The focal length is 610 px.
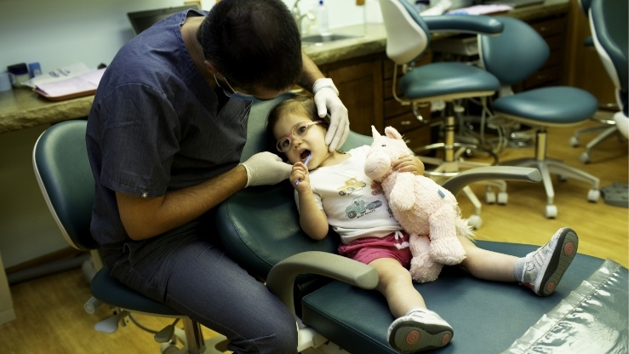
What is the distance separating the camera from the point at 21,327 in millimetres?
2408

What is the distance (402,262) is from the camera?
59.6 inches

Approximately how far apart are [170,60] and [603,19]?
2.25m

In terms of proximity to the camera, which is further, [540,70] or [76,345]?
[540,70]

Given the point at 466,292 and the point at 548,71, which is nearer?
the point at 466,292

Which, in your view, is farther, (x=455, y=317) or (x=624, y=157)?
(x=624, y=157)

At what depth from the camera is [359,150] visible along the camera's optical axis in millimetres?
1698

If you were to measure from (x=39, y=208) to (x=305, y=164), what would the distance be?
1.78 m

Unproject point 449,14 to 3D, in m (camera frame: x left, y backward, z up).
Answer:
(-0.69, -3.09, 0.83)

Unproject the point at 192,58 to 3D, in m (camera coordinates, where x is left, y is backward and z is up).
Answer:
(0.27, -1.36, 0.27)

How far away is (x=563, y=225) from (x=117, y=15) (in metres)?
2.29

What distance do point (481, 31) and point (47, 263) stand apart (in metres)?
2.27

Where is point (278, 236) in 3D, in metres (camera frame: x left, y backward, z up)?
(0.09, -1.49, -0.15)

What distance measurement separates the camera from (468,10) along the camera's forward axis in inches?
146

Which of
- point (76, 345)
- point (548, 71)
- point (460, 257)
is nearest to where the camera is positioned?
point (460, 257)

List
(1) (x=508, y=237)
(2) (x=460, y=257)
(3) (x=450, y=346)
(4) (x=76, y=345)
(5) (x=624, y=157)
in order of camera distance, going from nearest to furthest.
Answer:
(3) (x=450, y=346) < (2) (x=460, y=257) < (4) (x=76, y=345) < (1) (x=508, y=237) < (5) (x=624, y=157)

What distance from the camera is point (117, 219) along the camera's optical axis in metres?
1.39

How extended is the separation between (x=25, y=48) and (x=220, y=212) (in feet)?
5.59

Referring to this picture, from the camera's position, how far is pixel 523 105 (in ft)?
9.65

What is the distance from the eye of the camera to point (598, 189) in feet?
10.1

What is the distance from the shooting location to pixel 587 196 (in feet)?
10.2

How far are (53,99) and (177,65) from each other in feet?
3.75

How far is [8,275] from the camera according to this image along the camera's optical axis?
2.75 metres
